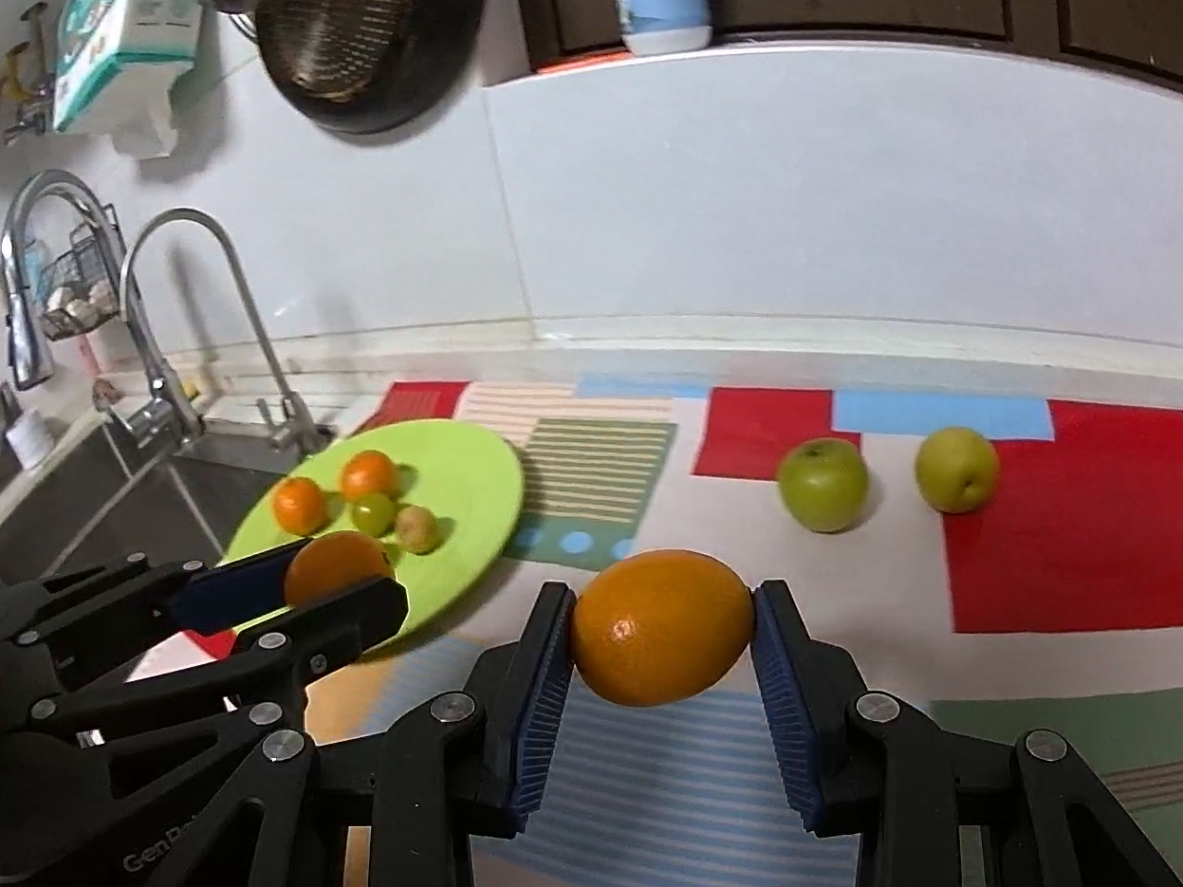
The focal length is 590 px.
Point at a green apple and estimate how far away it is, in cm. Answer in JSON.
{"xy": [825, 482], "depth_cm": 28.7}
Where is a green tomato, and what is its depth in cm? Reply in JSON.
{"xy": [372, 512], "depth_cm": 33.0}
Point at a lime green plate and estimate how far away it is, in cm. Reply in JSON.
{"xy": [462, 469], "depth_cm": 38.0}
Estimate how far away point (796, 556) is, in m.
0.298
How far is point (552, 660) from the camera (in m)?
0.095
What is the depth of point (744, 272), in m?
0.387
